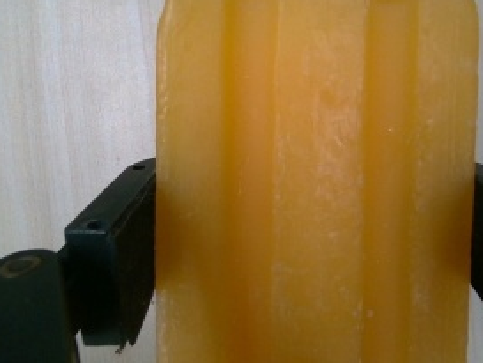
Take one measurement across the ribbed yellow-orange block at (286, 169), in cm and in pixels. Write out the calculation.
Actual size ≈ 6.4 cm
Endpoints: (158, 169), (473, 169)
Size in pixels = 473 - 158 = 315 px
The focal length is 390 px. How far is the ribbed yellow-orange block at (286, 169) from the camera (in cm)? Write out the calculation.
Distance = focal length × actual size / size in pixels = 390 × 6.4 / 315 = 7.9 cm
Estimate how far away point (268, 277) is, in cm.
7.7
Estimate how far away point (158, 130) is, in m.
0.078
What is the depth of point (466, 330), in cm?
7.8
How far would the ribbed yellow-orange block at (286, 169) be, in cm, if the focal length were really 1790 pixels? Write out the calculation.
Distance = focal length × actual size / size in pixels = 1790 × 6.4 / 315 = 36.4 cm
